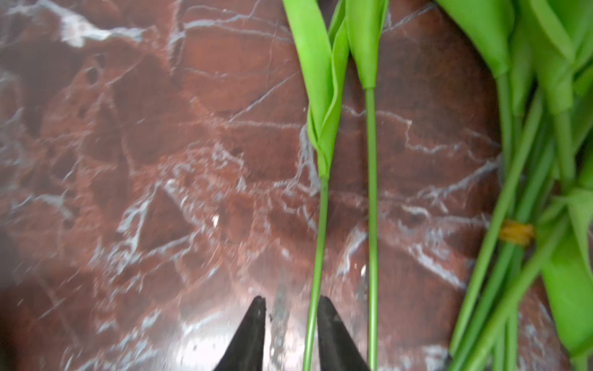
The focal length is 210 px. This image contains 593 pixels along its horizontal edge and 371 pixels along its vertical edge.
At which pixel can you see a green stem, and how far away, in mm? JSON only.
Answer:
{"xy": [319, 257], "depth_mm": 132}

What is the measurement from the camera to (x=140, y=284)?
14.9cm

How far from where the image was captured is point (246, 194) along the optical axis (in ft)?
0.461

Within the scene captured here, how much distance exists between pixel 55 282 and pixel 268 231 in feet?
0.548

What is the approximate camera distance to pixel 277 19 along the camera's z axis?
0.448ft

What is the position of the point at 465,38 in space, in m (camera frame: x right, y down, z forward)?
(0.107, -0.084, 0.126)

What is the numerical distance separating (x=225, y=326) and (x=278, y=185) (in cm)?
9.8

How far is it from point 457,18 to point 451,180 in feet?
0.280

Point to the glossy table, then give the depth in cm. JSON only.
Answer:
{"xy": [205, 347], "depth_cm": 14.5}

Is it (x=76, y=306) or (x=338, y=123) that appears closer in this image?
(x=338, y=123)

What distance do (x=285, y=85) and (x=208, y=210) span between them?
3.70 inches

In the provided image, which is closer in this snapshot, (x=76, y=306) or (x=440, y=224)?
(x=440, y=224)

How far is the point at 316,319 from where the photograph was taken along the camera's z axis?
0.445 ft

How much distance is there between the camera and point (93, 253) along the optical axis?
0.152 metres

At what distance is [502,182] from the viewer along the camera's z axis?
0.125 meters

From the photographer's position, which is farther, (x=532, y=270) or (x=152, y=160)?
(x=152, y=160)

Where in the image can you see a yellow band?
(516,232)

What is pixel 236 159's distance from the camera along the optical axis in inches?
5.54

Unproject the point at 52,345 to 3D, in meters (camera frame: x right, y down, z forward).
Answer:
(-0.178, 0.112, 0.157)

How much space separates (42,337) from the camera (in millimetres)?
157
